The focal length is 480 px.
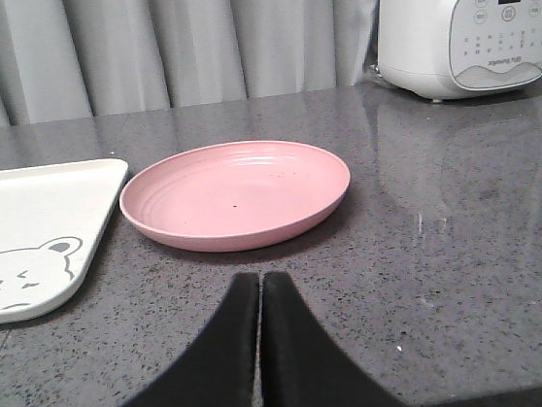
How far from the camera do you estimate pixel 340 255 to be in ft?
1.148

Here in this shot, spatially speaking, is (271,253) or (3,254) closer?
(271,253)

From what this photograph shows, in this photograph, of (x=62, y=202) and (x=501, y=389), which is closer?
(x=501, y=389)

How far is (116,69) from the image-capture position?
77.9cm

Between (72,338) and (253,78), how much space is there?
60.5cm

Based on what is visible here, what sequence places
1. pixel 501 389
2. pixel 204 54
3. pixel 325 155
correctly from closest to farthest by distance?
pixel 501 389, pixel 325 155, pixel 204 54

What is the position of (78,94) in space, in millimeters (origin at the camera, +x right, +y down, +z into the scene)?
(-312, -176, 772)

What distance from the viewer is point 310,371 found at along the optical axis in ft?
0.248

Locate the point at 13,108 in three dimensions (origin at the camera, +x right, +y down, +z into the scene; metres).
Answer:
(-0.422, -0.156, 0.781)

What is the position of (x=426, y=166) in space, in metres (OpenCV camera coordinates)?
(0.155, -0.037, 0.481)

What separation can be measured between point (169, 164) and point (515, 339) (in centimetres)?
33.5

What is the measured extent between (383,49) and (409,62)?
7.8 centimetres

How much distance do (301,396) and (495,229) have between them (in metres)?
0.338

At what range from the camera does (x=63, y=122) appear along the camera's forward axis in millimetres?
773

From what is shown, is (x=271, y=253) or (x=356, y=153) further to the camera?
(x=356, y=153)

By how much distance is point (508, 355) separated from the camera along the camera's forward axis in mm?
256

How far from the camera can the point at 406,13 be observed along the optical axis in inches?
25.55

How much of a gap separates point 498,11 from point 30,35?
2.158ft

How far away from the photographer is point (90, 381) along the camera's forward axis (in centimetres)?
26.3

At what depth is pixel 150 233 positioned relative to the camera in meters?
0.358

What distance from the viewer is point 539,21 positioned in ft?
2.001

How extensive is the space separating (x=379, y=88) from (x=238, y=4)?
26.5 centimetres

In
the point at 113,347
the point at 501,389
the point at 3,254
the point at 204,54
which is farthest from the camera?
the point at 204,54
